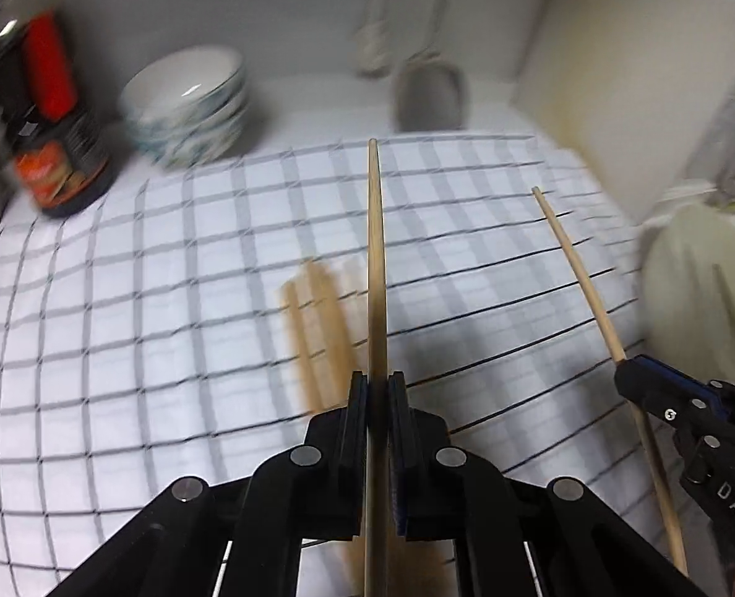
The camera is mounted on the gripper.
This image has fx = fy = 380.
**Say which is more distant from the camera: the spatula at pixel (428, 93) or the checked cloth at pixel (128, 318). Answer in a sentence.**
When the spatula at pixel (428, 93) and the checked cloth at pixel (128, 318) are compared by camera distance, the farther is the spatula.

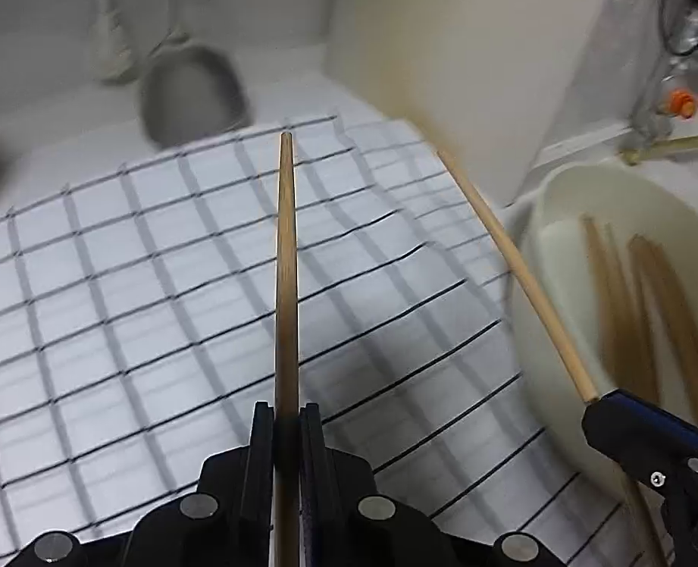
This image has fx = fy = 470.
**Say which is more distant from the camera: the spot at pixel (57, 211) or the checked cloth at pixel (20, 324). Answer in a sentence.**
When the spot at pixel (57, 211) and the checked cloth at pixel (20, 324) are compared by camera distance, the farther is the spot at pixel (57, 211).

